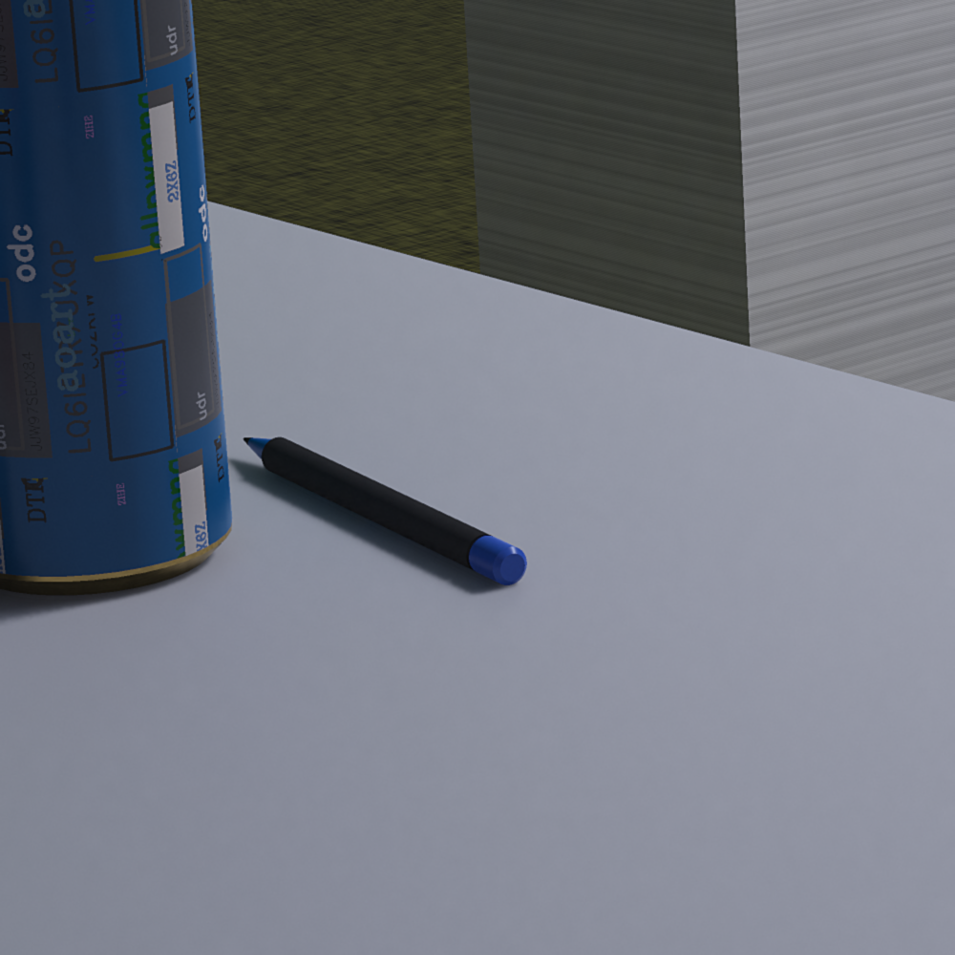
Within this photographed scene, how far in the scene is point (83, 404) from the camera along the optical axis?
0.788 m

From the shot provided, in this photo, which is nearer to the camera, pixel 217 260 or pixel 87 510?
pixel 87 510

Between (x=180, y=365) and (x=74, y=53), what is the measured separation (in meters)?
0.062

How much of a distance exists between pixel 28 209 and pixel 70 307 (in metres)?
0.019

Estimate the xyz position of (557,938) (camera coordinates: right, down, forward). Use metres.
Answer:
(0.012, 0.066, 0.640)

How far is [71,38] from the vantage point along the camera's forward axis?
30.26 inches

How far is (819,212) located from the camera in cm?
170.7

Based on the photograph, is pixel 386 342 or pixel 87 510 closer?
pixel 87 510

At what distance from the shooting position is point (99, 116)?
0.774 meters

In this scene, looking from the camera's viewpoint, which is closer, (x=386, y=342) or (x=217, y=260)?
(x=386, y=342)

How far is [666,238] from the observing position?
1725 millimetres

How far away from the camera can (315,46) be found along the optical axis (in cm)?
476.7

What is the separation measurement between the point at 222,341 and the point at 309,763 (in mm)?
262

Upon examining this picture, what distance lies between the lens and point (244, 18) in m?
4.937

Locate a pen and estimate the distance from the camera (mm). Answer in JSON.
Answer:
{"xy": [392, 509], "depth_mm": 822}

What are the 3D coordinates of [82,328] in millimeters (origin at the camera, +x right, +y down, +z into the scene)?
(-70, -26, 784)

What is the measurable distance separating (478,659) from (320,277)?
268 mm

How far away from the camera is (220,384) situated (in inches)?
31.96
